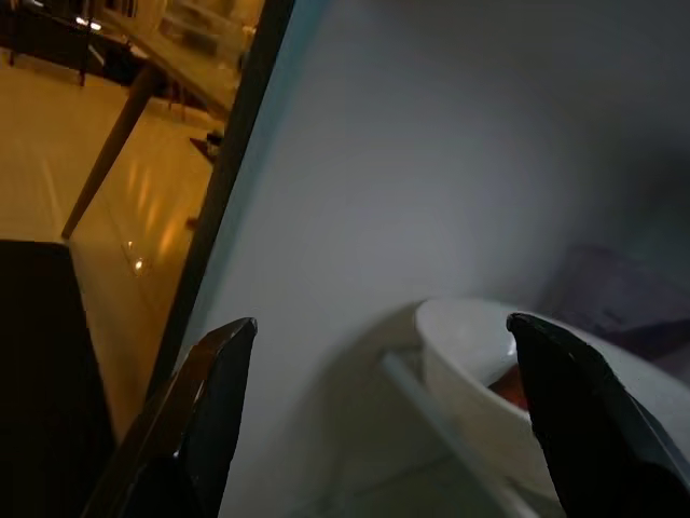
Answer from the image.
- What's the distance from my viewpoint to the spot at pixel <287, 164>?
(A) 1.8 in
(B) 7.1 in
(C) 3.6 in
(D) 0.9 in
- (B) 7.1 in
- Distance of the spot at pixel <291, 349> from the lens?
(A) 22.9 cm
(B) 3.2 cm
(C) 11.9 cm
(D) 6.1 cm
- (A) 22.9 cm
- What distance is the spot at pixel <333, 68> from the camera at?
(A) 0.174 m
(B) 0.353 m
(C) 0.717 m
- (A) 0.174 m
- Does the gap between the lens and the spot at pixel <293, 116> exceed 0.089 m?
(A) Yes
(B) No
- (A) Yes
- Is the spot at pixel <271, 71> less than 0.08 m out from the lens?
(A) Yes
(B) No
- (B) No
